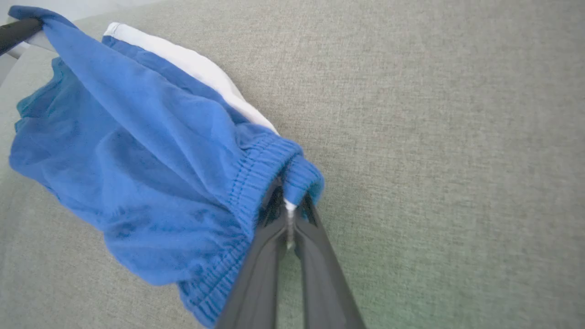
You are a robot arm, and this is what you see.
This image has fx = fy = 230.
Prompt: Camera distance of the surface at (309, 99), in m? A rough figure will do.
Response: 0.15 metres.

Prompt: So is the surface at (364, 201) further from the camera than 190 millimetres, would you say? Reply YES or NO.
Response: NO.

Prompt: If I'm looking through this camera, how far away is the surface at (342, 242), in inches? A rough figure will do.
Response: 5 inches.

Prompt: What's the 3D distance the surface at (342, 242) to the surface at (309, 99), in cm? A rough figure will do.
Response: 9 centimetres.

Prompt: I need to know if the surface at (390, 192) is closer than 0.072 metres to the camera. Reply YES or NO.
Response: NO.

